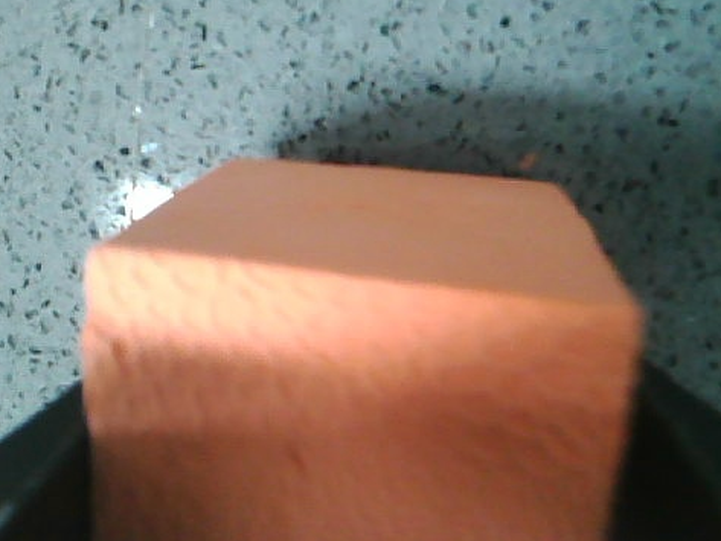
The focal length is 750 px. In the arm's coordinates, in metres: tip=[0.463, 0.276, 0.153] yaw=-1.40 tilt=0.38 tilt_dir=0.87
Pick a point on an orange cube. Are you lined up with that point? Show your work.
Orange cube: at (357, 345)
Going straight down, the gripper lands at: (378, 380)
Error right in the image: about 0.006 m (measured parallel to the ground, though from here the point appears left of the landing spot)
Error up in the image: about 0.015 m
Image right, in the arm's axes = (cos(yaw), sin(yaw)) = (cos(-1.40), sin(-1.40)) = (0.170, -0.985)
Image up, in the arm's axes = (-sin(yaw), cos(yaw)) = (0.985, 0.170)
Move = error right * image right + error up * image up = 0.006 * (0.170, -0.985) + 0.015 * (0.985, 0.170) = (0.016, -0.003) m
Goal = tip + move = (0.463, 0.276) + (0.016, -0.003) = (0.479, 0.273) m
Length of the move = sqrt(0.016^2 + (-0.003)^2) = 0.016 m
Lined up (within 0.02 m)? 0.016 < 0.02, so yes
